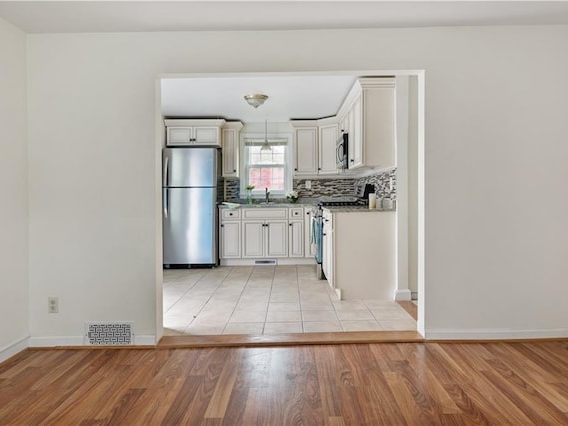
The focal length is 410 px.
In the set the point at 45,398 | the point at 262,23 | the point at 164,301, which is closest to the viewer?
the point at 45,398

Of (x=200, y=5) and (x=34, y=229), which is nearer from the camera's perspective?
(x=200, y=5)

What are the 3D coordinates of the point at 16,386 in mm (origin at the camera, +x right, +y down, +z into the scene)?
(-1425, 925, 2214)

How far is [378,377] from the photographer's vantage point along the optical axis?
222 centimetres

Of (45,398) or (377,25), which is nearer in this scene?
(45,398)

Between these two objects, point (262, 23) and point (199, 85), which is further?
point (199, 85)

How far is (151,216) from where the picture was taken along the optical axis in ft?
9.07

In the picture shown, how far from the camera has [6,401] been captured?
6.70ft

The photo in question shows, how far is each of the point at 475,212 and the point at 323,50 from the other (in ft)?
4.91

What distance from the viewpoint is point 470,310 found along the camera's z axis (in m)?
2.75

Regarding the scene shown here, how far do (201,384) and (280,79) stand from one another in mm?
3110

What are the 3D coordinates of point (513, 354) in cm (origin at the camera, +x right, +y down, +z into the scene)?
(143, 88, 250)

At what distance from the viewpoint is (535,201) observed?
2.72 meters

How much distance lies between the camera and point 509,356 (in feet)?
8.12

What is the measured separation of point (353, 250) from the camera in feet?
12.7

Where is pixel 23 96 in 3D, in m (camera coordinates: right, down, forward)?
(-1.71, -0.77, 2.73)

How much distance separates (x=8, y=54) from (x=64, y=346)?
1908 millimetres

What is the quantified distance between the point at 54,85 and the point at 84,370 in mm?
1840

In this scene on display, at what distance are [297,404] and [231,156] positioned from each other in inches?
189

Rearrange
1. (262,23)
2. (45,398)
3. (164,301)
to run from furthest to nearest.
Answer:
(164,301) → (262,23) → (45,398)

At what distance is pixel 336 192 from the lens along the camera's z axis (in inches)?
256

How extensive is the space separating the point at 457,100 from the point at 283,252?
369 cm

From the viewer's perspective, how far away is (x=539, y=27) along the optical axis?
2.68 meters
